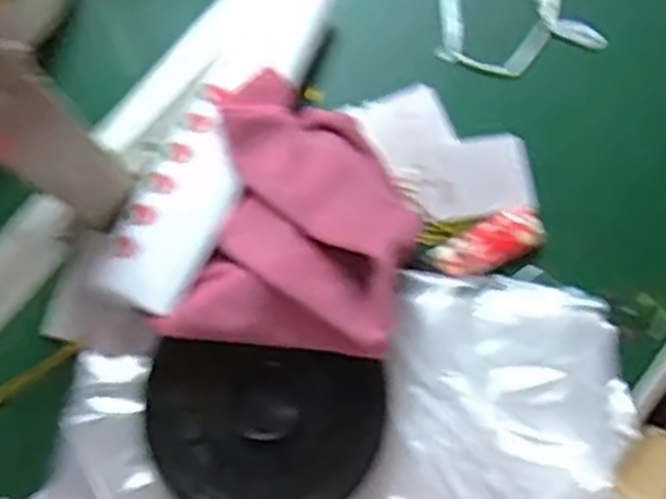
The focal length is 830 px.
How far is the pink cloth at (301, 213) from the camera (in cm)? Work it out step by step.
Opposite edges: (270, 70), (198, 340)
Physical size ~ 16.6 cm
Apparent size = sqrt((270 - 198)**2 + (340 - 70)**2) = 279 px
Depth = focal length * physical size / apparent size = 830 * 16.6 / 279 = 49.4 cm
